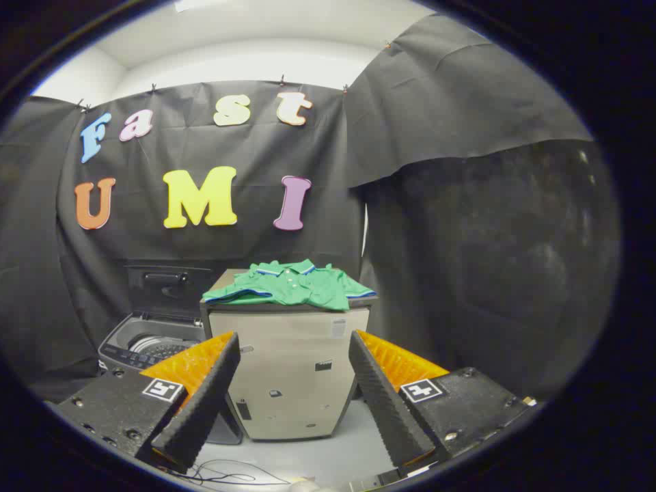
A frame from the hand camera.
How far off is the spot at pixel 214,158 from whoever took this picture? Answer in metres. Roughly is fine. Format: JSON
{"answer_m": 0.85}

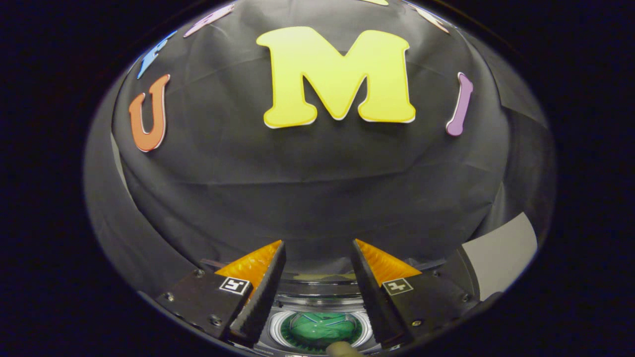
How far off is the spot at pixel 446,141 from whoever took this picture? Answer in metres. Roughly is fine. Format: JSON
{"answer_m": 0.39}

